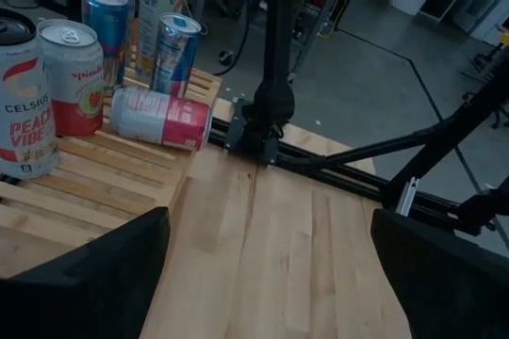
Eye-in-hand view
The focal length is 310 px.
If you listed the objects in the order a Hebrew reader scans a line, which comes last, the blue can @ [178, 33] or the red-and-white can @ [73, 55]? the red-and-white can
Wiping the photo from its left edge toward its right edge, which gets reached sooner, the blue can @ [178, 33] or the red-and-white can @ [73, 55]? the red-and-white can
